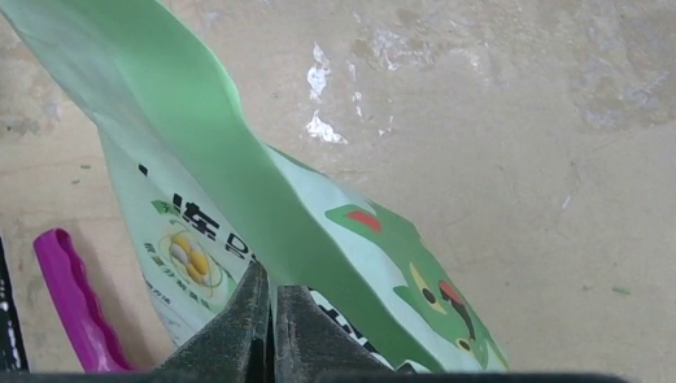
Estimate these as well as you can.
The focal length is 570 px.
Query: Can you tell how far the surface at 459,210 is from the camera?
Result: 0.368 m
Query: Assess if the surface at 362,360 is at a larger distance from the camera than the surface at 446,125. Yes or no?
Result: No
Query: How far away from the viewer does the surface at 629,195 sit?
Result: 0.362 m
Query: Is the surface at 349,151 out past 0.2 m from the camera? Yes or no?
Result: Yes
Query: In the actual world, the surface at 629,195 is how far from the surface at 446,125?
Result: 0.117 m
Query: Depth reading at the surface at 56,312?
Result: 0.375 m
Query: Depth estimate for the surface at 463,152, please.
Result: 0.375 m
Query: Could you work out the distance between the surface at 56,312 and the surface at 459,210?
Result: 0.284 m
